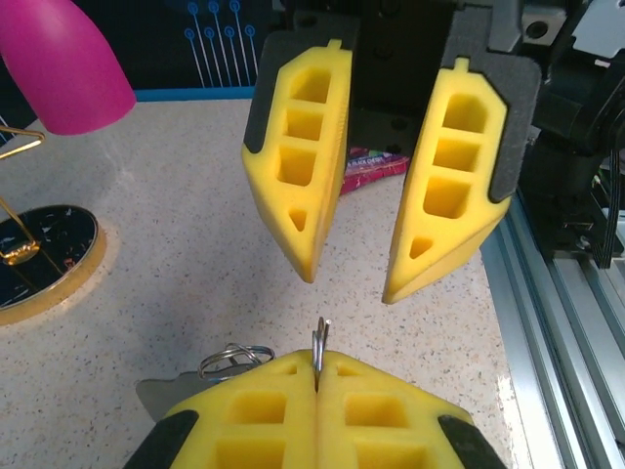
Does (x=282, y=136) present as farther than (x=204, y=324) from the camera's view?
No

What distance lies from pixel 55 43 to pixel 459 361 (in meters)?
0.39

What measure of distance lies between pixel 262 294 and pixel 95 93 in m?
0.22

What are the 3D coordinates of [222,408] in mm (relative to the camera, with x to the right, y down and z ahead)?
(-16, 31, 66)

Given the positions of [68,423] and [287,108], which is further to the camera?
[68,423]

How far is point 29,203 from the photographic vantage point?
0.49 m

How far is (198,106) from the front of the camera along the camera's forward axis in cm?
65.1

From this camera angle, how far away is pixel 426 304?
33.3 centimetres

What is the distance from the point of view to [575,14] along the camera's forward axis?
0.12 metres

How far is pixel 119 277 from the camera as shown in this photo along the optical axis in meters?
0.39

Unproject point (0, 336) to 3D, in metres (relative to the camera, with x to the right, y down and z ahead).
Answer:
(-0.287, 0.095, 0.347)

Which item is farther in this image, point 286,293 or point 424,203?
point 286,293

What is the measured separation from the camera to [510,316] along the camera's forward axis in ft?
1.08

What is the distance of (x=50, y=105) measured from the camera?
0.997 ft

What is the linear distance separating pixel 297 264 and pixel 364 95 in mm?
78

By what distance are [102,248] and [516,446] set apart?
0.42 meters

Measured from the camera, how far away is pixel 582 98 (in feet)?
1.03
